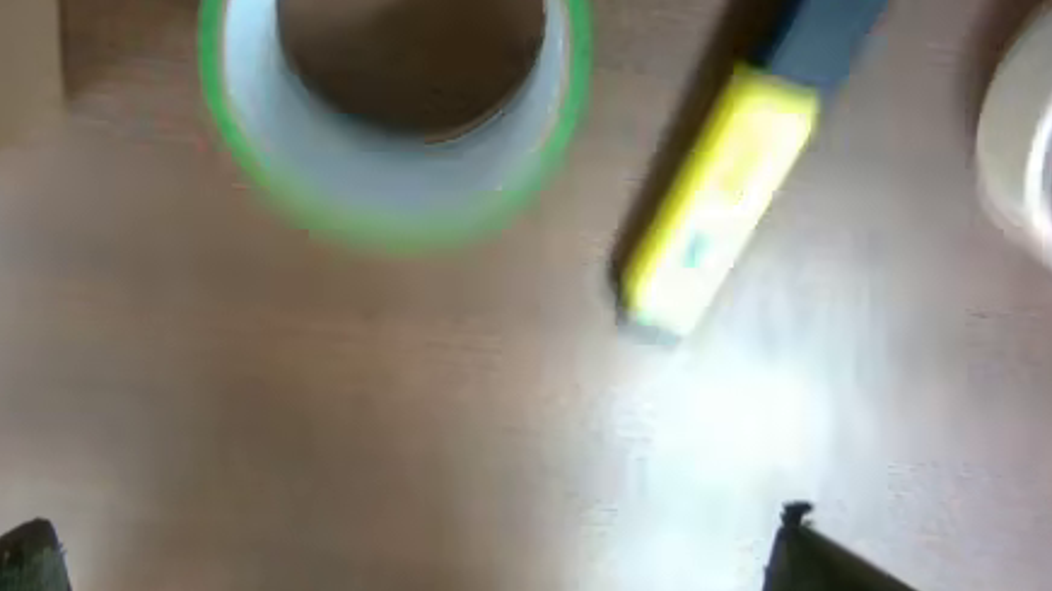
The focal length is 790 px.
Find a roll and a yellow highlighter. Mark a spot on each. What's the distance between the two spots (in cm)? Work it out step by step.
Roll: pixel (389, 194), depth ≈ 21.7 cm
Yellow highlighter: pixel (758, 129), depth ≈ 21.5 cm
Difference in the image plane ≈ 10.3 cm
Depth difference = 21.7 - 21.5 = 0.2 cm
Straight-line distance = sqrt(difference in the image plane^2 + depth difference^2) = sqrt(10.3^2 + 0.2^2) = 10.3 cm
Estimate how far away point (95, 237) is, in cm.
26.6
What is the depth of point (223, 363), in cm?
28.9
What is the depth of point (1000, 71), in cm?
21.8
